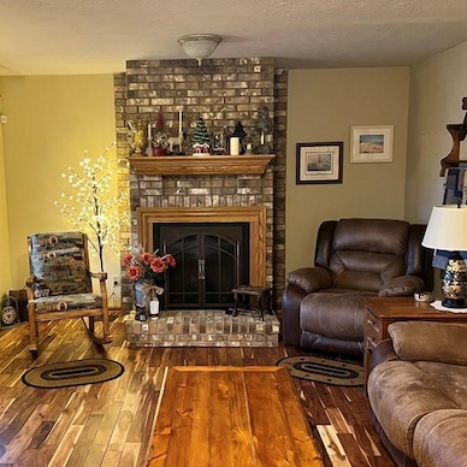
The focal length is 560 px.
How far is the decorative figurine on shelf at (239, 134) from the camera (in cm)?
494.9
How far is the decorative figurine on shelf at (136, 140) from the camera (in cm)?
495.3
